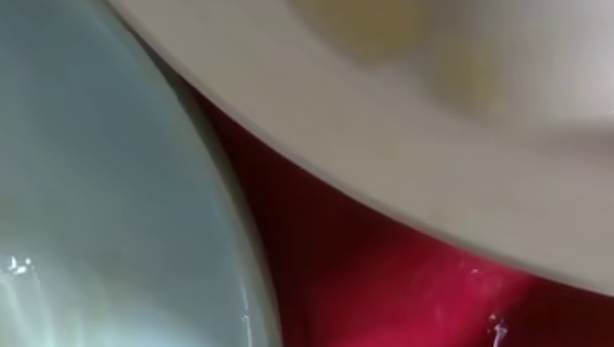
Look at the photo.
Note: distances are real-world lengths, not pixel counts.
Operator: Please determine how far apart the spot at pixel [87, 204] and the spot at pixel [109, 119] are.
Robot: About 1.7 centimeters
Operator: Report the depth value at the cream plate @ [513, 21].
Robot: About 7.8 centimeters
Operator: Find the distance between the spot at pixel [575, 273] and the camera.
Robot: About 7.3 centimeters
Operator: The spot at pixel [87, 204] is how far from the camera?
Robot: About 10.0 centimeters
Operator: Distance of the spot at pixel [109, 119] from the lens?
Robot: About 9.4 centimeters
